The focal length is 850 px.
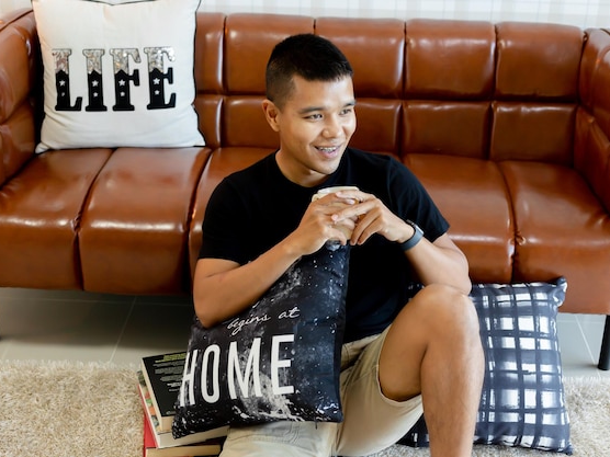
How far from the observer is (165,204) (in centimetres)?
243

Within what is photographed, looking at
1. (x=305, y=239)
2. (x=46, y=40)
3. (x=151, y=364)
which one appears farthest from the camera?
(x=46, y=40)

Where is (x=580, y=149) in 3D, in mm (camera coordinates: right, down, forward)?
(884, -253, 2705)

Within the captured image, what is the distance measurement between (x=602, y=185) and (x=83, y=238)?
4.92 feet

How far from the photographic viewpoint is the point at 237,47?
285 cm

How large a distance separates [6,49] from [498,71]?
5.19ft

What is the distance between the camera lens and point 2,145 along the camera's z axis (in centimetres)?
259

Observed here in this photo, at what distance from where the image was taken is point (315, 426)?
1824mm

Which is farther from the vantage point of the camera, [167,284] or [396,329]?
[167,284]

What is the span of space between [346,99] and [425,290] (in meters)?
0.44

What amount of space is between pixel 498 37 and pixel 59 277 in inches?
62.9

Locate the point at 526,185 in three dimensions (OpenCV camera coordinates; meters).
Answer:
(0.67, -0.13, 2.56)

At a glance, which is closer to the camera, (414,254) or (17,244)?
(414,254)

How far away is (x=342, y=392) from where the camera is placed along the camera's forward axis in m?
1.90

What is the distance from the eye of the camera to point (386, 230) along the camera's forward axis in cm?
179

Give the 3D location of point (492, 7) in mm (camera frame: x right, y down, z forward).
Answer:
(674, -798, 3045)

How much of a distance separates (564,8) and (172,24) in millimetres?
1390

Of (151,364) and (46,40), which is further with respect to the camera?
(46,40)

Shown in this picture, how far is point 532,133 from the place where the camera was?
110 inches

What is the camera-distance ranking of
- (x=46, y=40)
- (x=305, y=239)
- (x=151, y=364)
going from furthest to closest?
(x=46, y=40)
(x=151, y=364)
(x=305, y=239)

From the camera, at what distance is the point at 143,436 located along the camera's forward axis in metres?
2.20

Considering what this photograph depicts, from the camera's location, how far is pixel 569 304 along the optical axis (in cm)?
236

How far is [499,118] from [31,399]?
1691 millimetres
